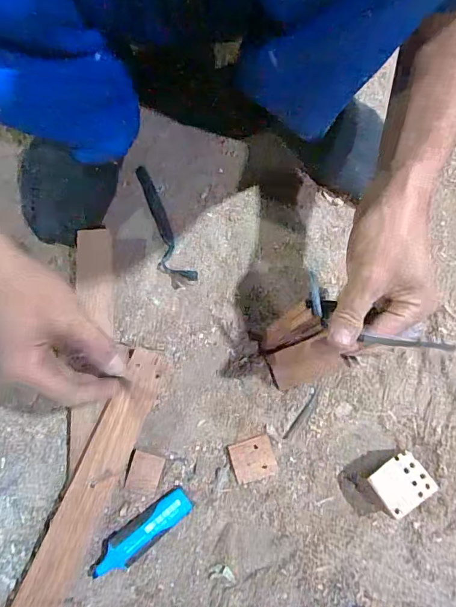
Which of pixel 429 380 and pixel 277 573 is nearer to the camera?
pixel 277 573

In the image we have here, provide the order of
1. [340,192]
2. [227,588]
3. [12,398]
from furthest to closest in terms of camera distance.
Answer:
1. [340,192]
2. [12,398]
3. [227,588]

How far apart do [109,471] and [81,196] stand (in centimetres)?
28.4

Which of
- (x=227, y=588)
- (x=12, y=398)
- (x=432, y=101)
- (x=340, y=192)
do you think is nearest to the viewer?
(x=432, y=101)

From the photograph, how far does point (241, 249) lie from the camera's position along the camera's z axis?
1.484 ft

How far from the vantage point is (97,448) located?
0.38m

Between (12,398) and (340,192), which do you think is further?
(340,192)

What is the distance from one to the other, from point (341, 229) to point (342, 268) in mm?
44

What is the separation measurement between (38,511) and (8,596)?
70 mm

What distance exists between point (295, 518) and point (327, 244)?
0.27 meters

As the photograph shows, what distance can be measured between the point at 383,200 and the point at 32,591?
1.409ft

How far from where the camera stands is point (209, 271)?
0.45 metres

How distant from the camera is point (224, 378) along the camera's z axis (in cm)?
41.7

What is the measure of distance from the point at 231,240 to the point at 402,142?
0.649ft

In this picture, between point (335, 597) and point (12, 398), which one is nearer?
point (335, 597)

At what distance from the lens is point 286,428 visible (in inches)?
15.88

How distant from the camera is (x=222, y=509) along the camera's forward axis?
38.3 centimetres

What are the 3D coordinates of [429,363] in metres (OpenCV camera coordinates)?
(0.200, 0.060, 0.416)

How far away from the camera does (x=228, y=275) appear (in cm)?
44.5

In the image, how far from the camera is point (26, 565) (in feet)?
1.22

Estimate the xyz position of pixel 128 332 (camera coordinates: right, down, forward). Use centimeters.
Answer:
(-10.0, 2.9, 42.0)

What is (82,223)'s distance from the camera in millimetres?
451

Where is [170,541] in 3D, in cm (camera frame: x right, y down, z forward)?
(-5.2, 21.5, 37.8)
